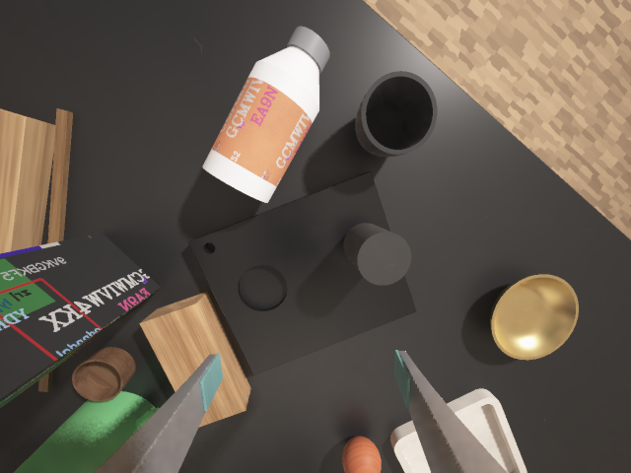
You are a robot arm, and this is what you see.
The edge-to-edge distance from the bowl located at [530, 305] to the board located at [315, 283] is 7.4 cm.
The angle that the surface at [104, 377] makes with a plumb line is 90 deg.
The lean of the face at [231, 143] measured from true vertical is 66 deg.
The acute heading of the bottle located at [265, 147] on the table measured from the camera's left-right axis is 59 deg.
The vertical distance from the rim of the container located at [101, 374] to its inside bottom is 1.4 cm.
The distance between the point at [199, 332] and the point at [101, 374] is 11.9 cm.
